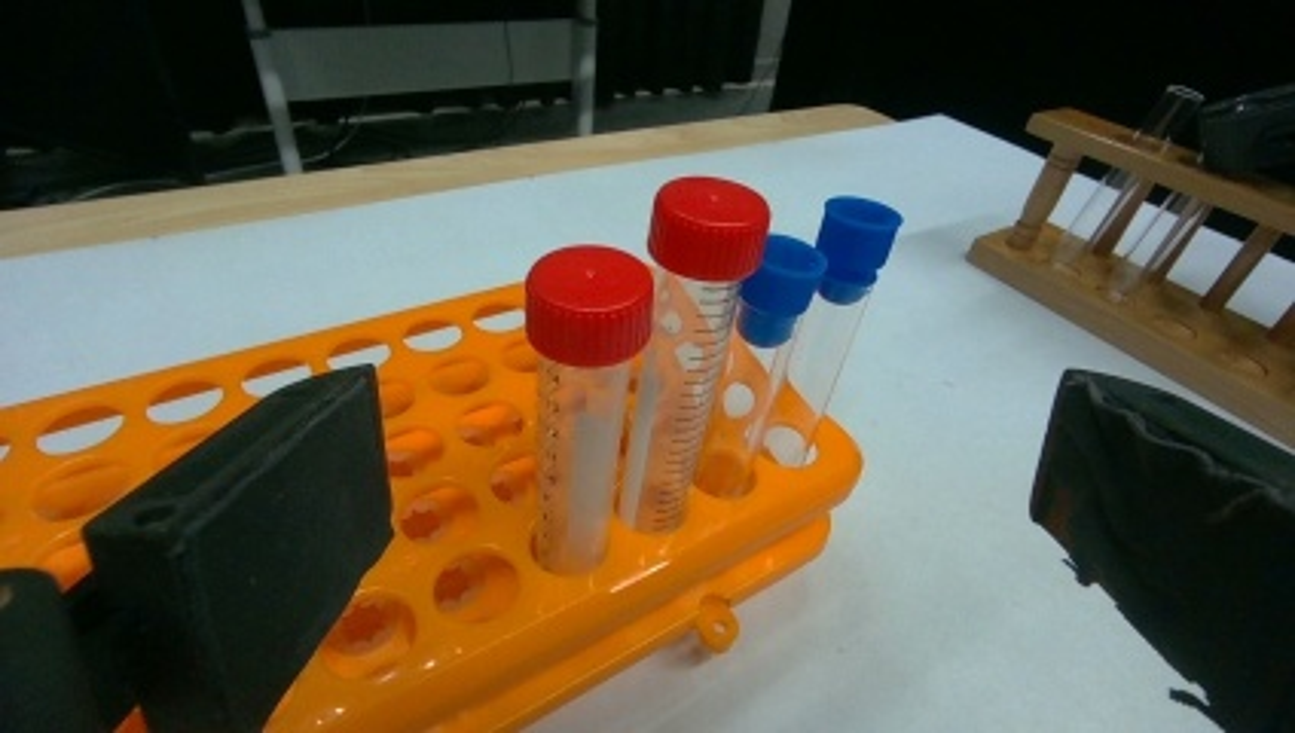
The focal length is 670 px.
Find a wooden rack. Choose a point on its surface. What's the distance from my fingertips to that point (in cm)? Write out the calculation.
Where the fingertips would meet: at (704, 411), depth ≈ 11.4 cm
Wooden rack: at (1220, 352), depth ≈ 30.8 cm
Ahead = object depth - fingertip depth = 30.8 - 11.4 = 19.4 cm
Right of the fingertips ≈ 25.9 cm
Down from the fingertips ≈ -1.5 cm
Total distance = √(ahead² + right² + down²) = √(19.4² + 25.9² + (-1.5)²) = 32.4 cm
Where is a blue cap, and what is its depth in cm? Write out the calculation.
Position in the image: (780, 285)
Edge pixels: (751, 342), (802, 241)
Apparent size = √((802 - 751)² + (342 - 241)²) = 113 px
Real size ≈ 2.3 cm
Distance from the camera = focal length × real size / apparent size = 670 × 2.3 / 113 = 13.6 cm
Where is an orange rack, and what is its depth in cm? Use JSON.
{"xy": [474, 636], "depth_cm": 13.4}
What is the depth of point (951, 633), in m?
0.198
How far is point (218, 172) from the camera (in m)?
1.677
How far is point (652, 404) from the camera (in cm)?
13.6
